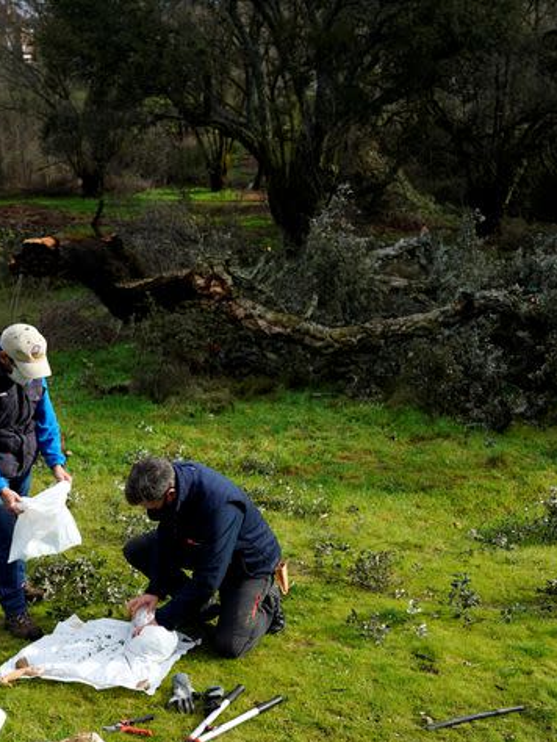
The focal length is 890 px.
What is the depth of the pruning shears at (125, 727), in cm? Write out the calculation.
Opposite edges: (102, 729), (151, 729)
Physical size across the view ≈ 28.9 cm
Size in the image = 151 - 102 = 49 px
Depth = focal length · physical size / size in the image = 890 · 28.9 / 49 = 524.9 cm
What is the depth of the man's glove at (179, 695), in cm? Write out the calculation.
Opposite edges: (181, 672), (181, 713)
Physical size across the view ≈ 25.5 cm
Size in the image = 713 - 672 = 41 px
Depth = focal length · physical size / size in the image = 890 · 25.5 / 41 = 553.5 cm
